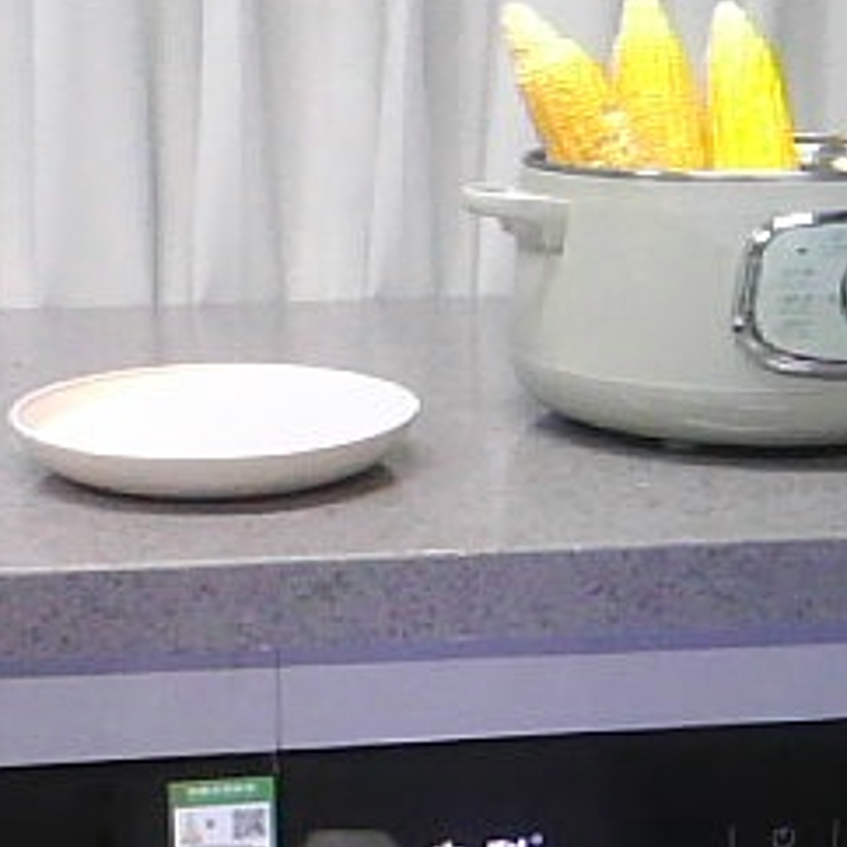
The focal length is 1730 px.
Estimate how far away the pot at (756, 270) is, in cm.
77.9
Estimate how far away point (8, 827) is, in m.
0.715
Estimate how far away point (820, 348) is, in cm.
76.6
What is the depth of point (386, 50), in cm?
122.8
